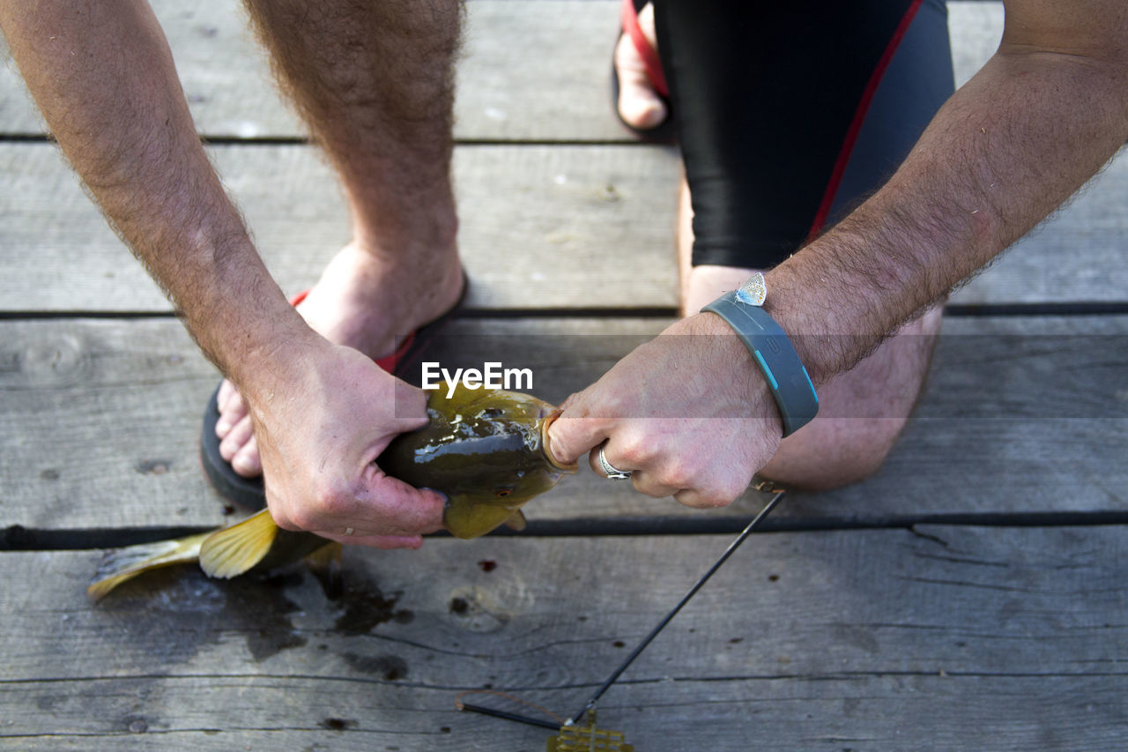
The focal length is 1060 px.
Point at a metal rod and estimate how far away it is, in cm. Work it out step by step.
Location: (680, 604)
Edge pixels: (572, 722), (782, 491)
Size in pixels = √((782 - 572)² + (722 - 491)²) = 312 px
True size ≈ 22.8 cm
Distance = focal length · true size / size in pixels = 1060 · 22.8 / 312 = 77.5 cm
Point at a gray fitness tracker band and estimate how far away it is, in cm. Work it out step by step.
Location: (772, 358)
Edge pixels: (729, 293), (810, 420)
Size in pixels = √((810 - 729)² + (420 - 293)²) = 151 px
True size ≈ 9.9 cm
Distance = focal length · true size / size in pixels = 1060 · 9.9 / 151 = 69.5 cm
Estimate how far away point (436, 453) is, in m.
0.76
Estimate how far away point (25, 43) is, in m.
0.73
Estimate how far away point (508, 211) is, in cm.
112.4
